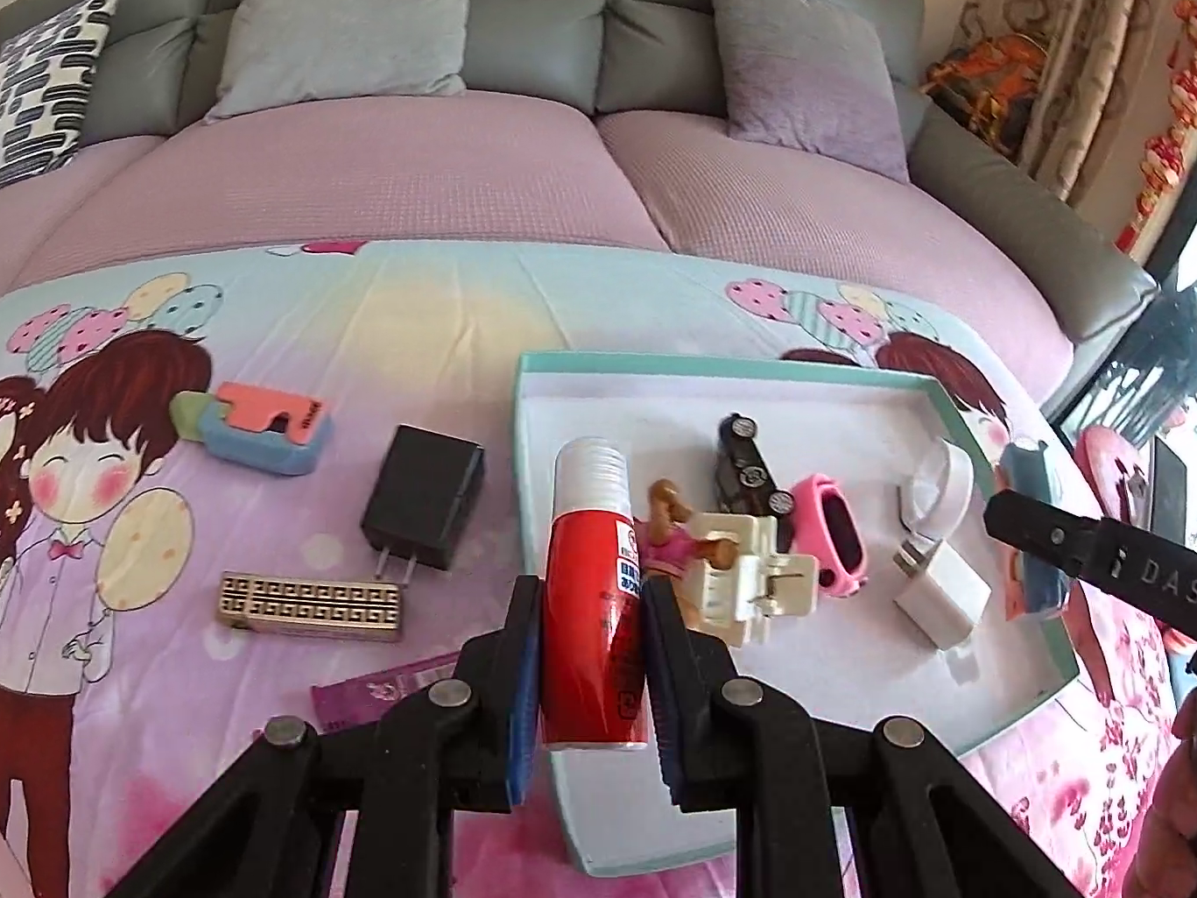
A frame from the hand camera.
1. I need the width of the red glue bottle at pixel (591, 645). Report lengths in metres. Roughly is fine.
0.02 metres.
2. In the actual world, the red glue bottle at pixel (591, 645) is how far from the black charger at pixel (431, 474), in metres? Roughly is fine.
0.14 metres.
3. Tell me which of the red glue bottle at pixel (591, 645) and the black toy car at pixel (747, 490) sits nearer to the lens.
The red glue bottle.
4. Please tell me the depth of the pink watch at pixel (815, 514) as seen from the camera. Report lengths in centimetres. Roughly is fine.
22 centimetres.
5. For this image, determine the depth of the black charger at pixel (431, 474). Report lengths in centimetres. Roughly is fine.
22 centimetres.
